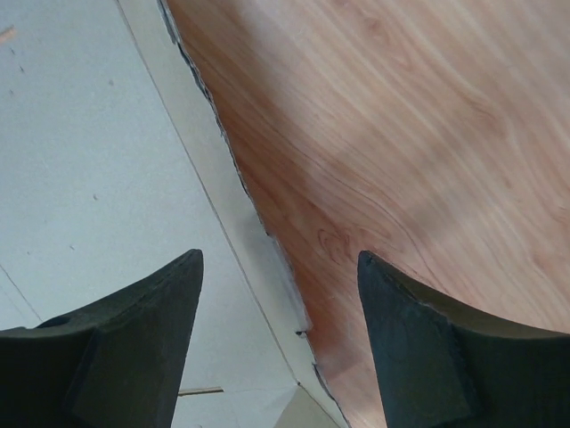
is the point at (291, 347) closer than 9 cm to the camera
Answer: No
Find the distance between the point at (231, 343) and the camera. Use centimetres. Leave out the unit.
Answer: 23.9
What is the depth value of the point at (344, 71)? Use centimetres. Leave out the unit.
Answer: 15.2
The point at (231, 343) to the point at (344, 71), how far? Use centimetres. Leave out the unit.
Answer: 18.6
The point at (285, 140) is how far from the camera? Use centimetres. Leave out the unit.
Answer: 17.1
